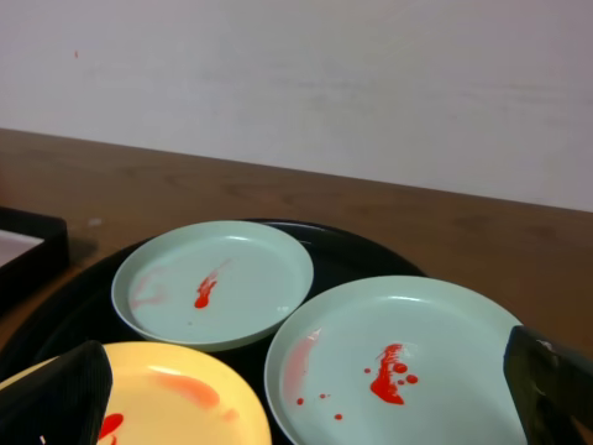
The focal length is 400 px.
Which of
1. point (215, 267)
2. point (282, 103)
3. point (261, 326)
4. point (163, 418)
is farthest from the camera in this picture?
point (282, 103)

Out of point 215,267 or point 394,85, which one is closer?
point 215,267

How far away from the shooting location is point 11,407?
6.5cm

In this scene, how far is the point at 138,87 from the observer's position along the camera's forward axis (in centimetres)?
70.6

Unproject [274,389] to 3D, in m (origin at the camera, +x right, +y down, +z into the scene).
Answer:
(-0.014, 0.112, 0.268)

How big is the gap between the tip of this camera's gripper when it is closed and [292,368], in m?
0.207

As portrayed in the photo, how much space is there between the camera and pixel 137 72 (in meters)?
0.693

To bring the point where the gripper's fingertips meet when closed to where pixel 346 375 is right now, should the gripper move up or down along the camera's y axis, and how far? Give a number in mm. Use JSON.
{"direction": "down", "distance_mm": 73}

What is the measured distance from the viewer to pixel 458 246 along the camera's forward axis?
18.13 inches

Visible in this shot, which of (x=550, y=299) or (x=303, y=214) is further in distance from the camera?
(x=303, y=214)

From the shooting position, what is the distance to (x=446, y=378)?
10.54 inches

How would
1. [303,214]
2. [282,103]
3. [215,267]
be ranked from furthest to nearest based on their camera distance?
[282,103] > [303,214] > [215,267]

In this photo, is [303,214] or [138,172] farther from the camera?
[138,172]

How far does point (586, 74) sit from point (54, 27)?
32.97 inches

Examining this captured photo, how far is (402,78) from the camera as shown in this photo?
21.68 inches

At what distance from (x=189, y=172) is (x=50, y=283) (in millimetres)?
305

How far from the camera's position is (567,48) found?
47.4cm

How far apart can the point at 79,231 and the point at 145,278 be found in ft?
0.528

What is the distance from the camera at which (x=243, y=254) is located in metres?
0.426

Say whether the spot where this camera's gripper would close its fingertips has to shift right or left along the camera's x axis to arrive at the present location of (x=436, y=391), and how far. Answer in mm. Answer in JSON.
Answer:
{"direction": "right", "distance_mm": 92}

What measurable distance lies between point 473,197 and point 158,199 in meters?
0.452

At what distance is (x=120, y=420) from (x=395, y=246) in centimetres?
32.4

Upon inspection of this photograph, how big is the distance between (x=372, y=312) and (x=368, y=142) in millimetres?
340

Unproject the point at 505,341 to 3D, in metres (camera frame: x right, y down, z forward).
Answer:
(0.145, 0.083, 0.277)

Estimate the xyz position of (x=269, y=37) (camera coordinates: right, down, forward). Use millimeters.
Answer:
(-39, -272, 587)

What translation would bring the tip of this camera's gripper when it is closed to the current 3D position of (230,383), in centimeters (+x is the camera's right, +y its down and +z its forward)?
(-4.4, 7.4, 17.5)

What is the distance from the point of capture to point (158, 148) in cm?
75.2
